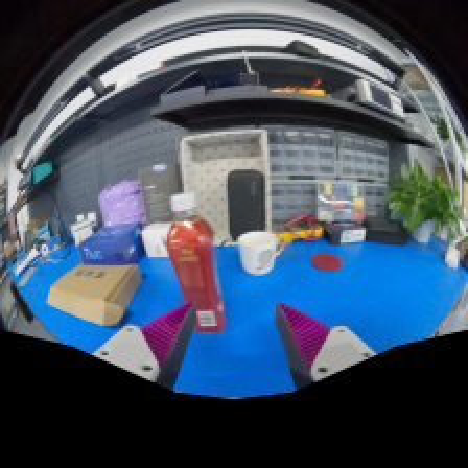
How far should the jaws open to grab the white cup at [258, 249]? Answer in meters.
0.085 meters
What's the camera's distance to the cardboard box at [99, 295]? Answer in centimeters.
25.2 centimeters
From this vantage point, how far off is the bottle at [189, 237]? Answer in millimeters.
196 millimeters
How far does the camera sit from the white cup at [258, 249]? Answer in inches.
14.9 inches
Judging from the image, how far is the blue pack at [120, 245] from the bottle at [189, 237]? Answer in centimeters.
34.3 centimeters
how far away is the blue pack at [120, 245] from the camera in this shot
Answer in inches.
16.5 inches
